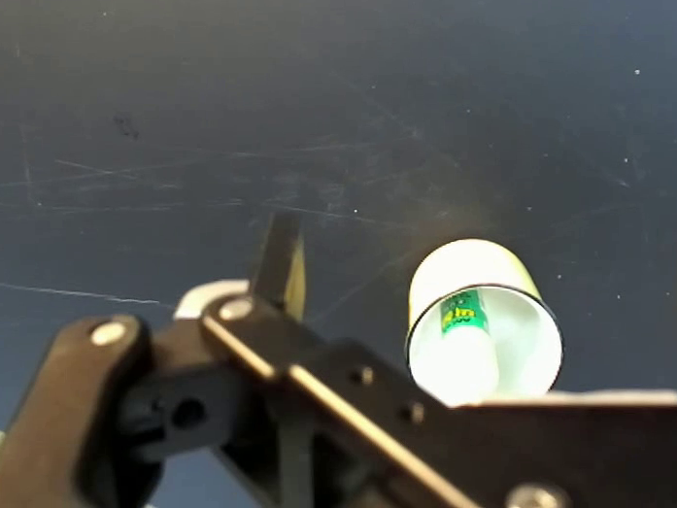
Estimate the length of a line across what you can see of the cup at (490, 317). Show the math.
Real size: about 8.5 cm
Edge pixels: (409, 326), (551, 312)
Size in pixels = sqrt((551 - 409)^2 + (326 - 312)^2) = 143 px
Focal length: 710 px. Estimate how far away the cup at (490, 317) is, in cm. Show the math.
Depth = focal length * real size / size in pixels = 710 * 8.5 / 143 = 42.2 cm
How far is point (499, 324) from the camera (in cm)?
44.9
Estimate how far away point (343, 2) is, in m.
0.458
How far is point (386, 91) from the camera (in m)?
0.473
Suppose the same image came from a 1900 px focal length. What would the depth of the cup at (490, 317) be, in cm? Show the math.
Depth = focal length * real size / size in pixels = 1900 * 8.5 / 143 = 112.9 cm
